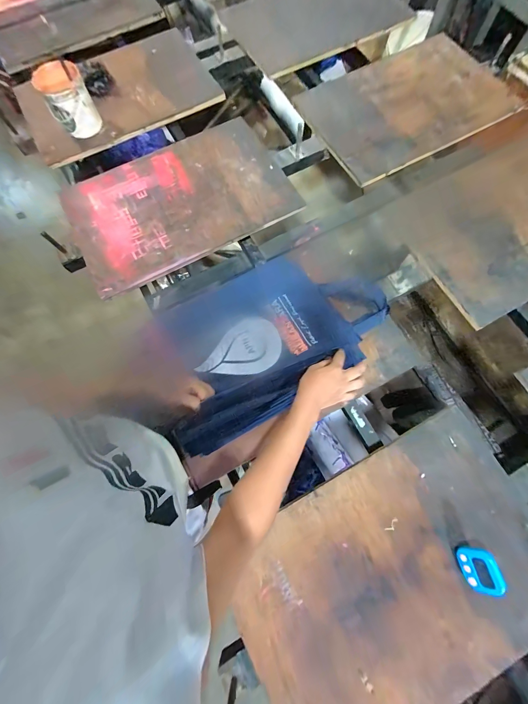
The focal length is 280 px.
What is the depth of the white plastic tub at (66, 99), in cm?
79.8
